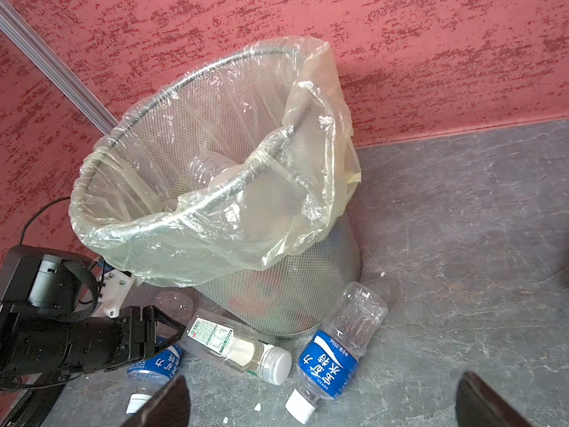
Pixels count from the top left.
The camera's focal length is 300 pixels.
Does the small bottle at (328, 360) measure less than 9 centimetres from side to side?
yes

How far away from the viewer does the small bottle at (328, 360) sit? A rough figure will do.
34 centimetres

